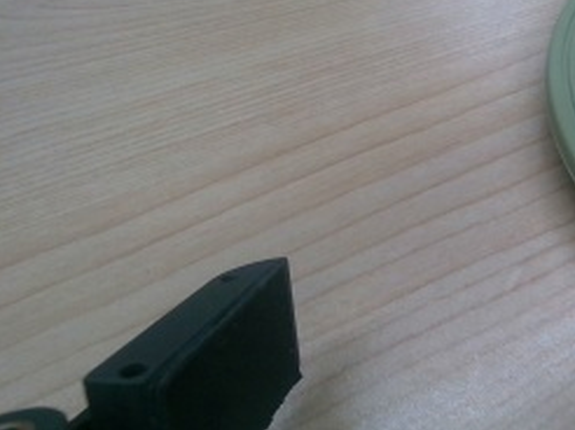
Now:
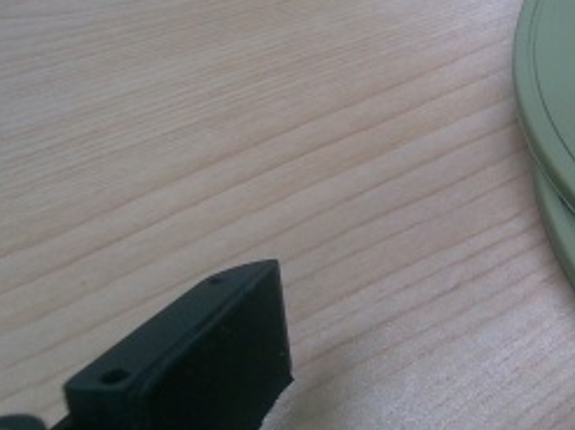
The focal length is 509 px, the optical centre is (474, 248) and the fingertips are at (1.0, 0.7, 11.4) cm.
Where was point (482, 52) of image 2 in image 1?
[513, 67]
